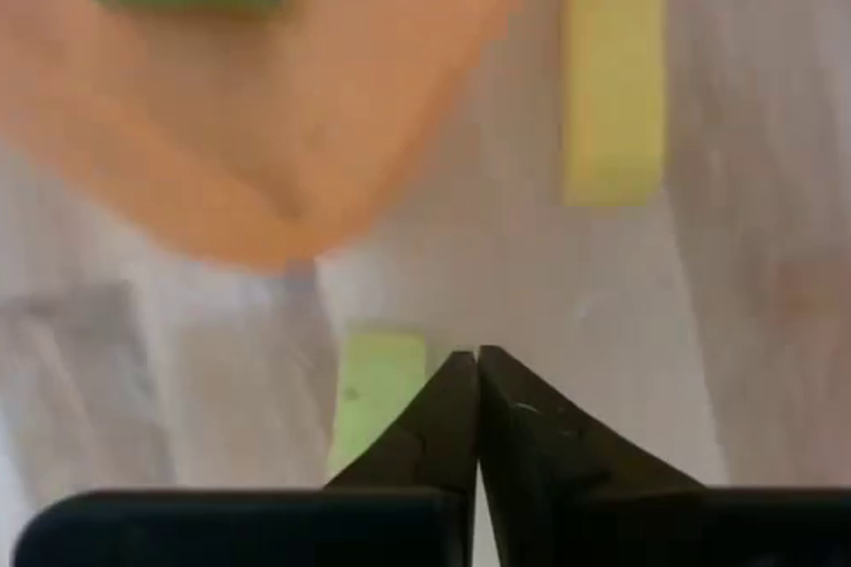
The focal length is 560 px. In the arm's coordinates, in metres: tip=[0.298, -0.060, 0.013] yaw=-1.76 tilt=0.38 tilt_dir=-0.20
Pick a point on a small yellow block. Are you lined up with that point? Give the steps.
Small yellow block: pixel (376, 397)
Going straight down, the gripper lands at: (471, 359)
Error right in the image ≈ -0.021 m
Error up in the image ≈ -0.008 m
Image right, in the arm's axes = (cos(yaw), sin(yaw)) = (cos(-1.76), sin(-1.76)) = (-0.188, -0.982)
Image up, in the arm's axes = (-sin(yaw), cos(yaw)) = (0.982, -0.188)
Move = error right * image right + error up * image up = -0.021 * (-0.188, -0.982) + (-0.008) * (0.982, -0.188) = (-0.004, 0.022) m
New position = tip + move = (0.298, -0.060) + (-0.004, 0.022) = (0.294, -0.038) m
Length of the move = sqrt((-0.004)^2 + 0.022^2) = 0.022 m
Lined up (within 0.02 m)? 0.022 >= 0.02, so no
